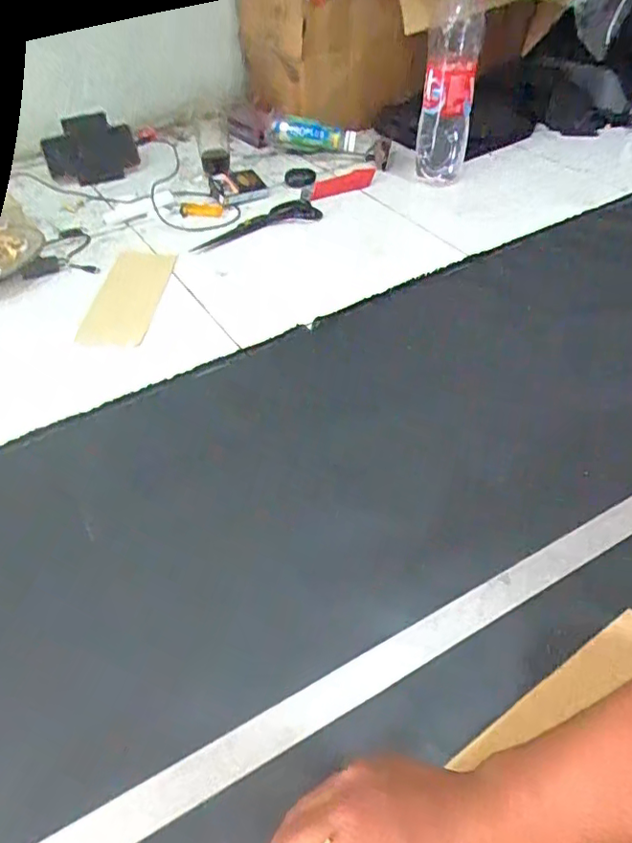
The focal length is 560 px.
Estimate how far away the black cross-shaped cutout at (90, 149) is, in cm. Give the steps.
Edges: (41, 148), (137, 149)
Physical size ≈ 17.7 cm
Size in the image = √((137 − 41)² + (149 − 148)²) = 96 px
Distance from the camera = focal length × physical size ÷ size in the image = 560 × 17.7 ÷ 96 = 103.2 cm
